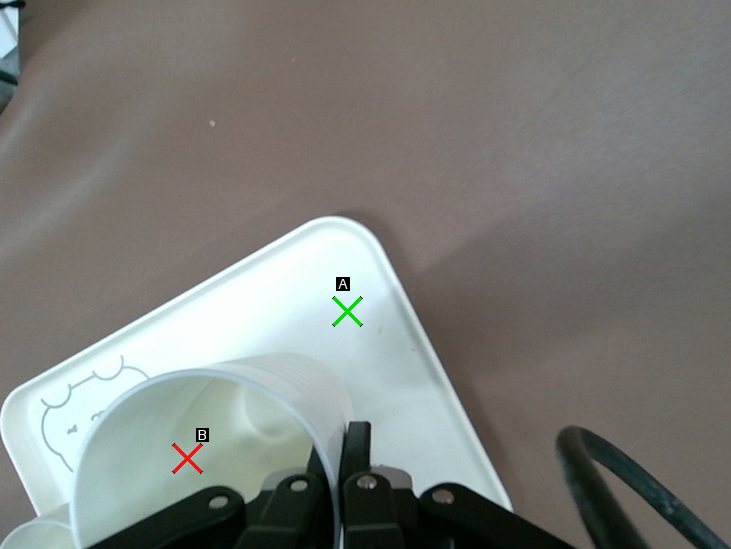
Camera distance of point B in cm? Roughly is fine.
18
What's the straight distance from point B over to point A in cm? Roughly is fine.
12
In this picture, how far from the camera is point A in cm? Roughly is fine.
28
